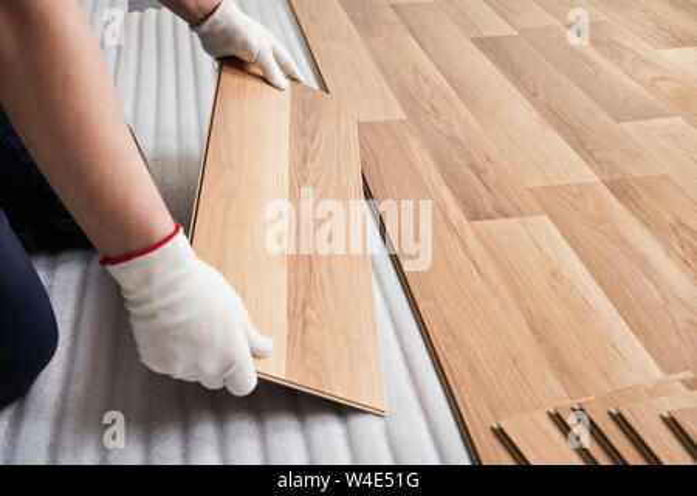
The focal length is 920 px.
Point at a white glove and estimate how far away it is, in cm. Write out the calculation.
Position in the image: (188, 318)
Edge pixels: (132, 256), (253, 388)
Apparent size = sqrt((253 - 132)**2 + (388 - 256)**2) = 179 px
Real size ~ 18.6 cm
Depth = focal length * real size / apparent size = 920 * 18.6 / 179 = 95.6 cm
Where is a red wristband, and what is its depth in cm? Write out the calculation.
Position in the image: (140, 251)
Edge pixels: (101, 264), (180, 230)
Apparent size = sqrt((180 - 101)**2 + (264 - 230)**2) = 86 px
Real size ~ 8.6 cm
Depth = focal length * real size / apparent size = 920 * 8.6 / 86 = 92.0 cm
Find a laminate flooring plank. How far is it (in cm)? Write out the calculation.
Position in the image: (288, 279)
Edge pixels: (245, 72), (335, 400)
Apparent size = sqrt((335 - 245)**2 + (400 - 72)**2) = 340 px
Real size ~ 43.3 cm
Depth = focal length * real size / apparent size = 920 * 43.3 / 340 = 117.2 cm
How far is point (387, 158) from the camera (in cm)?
153.2
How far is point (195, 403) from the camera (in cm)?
107.1
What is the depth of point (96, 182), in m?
0.86
